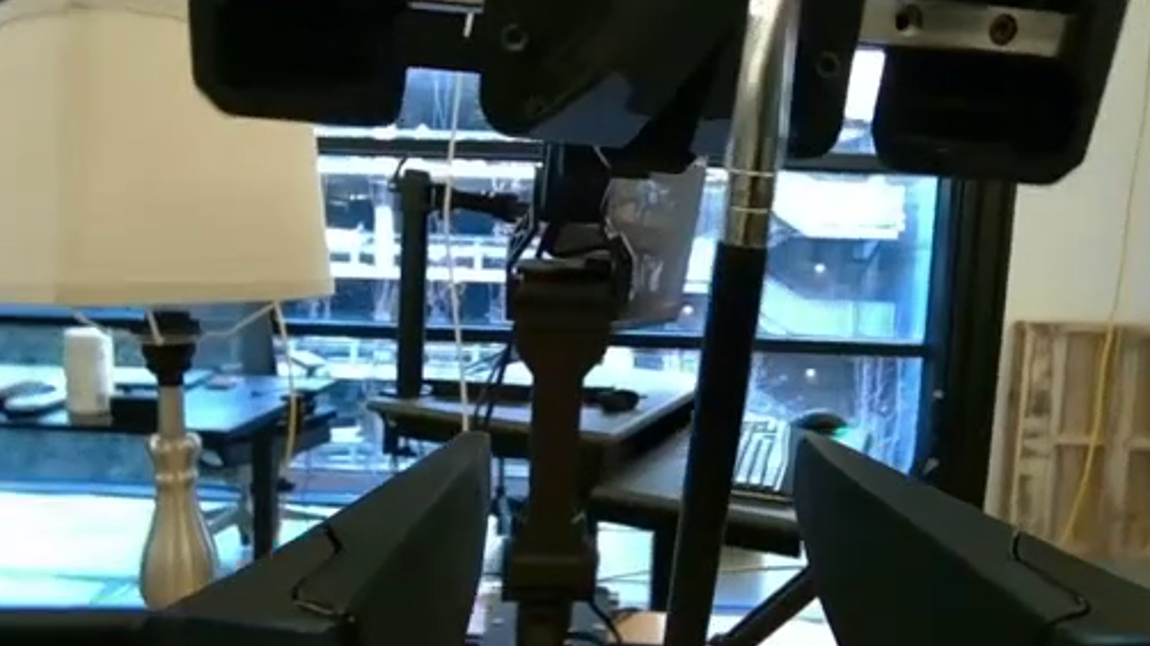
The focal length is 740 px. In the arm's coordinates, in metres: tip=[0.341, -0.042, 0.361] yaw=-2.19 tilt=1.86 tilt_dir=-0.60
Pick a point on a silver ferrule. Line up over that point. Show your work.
Silver ferrule: at (773, 30)
Going straight down, the gripper lands at: (641, 466)
Offset right in the picture ≈ 0.009 m
Offset up in the picture ≈ -0.022 m (measured parallel to the ground, though from here the point appears above the landing spot)
Picture right, in the arm's axes = (cos(yaw), sin(yaw)) = (cos(-2.19), sin(-2.19)) = (-0.580, -0.814)
Picture up, in the arm's axes = (-sin(yaw), cos(yaw)) = (0.814, -0.580)
Move = offset right × picture right + offset up × picture up = 0.009 × (-0.580, -0.814) + (-0.022) × (0.814, -0.580) = (-0.023, 0.005) m
New position = tip + move = (0.341, -0.042) + (-0.023, 0.005) = (0.318, -0.037) m
Distance to move = √((-0.023)² + 0.005²) = 0.024 m
Lined up before moving (within 0.02 m)? 0.024 ≥ 0.02, so no
